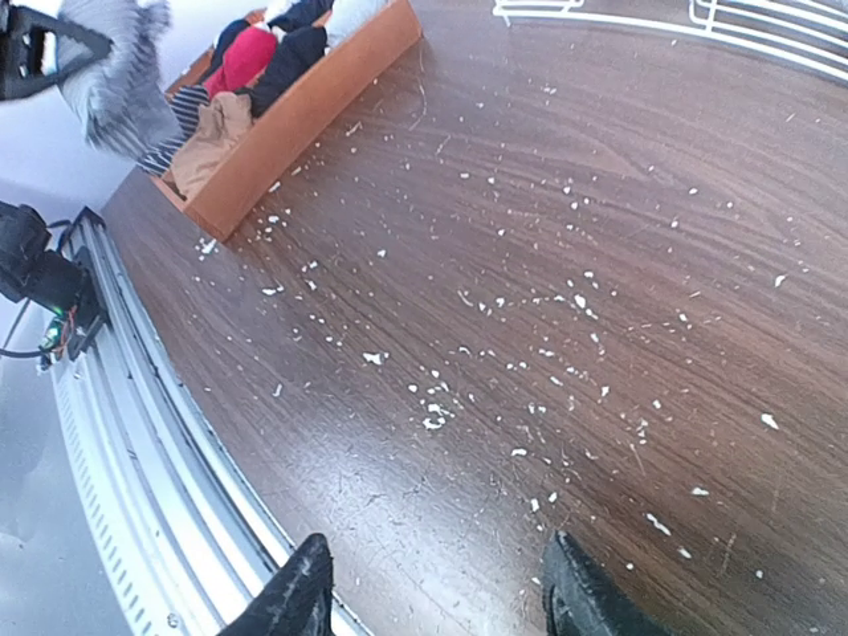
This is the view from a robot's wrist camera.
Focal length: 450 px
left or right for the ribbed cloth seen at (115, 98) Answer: left
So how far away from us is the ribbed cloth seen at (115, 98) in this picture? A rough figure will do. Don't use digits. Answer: twenty-three centimetres
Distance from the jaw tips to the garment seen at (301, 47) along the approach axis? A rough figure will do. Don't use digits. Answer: thirty-two centimetres
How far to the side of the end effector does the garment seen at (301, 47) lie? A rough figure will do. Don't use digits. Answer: left by eleven centimetres
